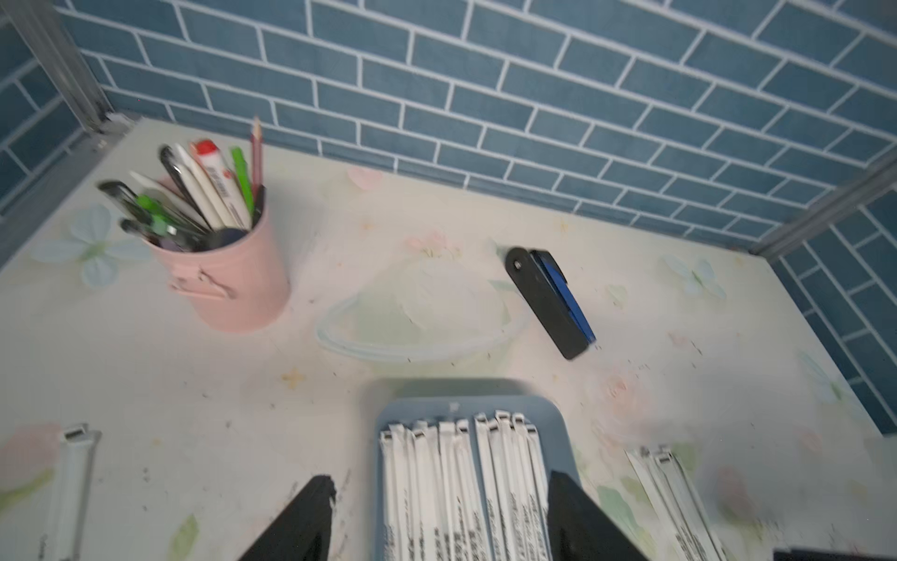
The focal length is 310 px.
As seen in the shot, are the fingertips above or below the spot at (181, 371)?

below

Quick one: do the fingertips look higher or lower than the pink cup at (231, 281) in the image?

lower

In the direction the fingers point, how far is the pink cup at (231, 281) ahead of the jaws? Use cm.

approximately 18.8 cm

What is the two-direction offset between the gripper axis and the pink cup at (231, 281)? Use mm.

179 mm left, 22 mm down

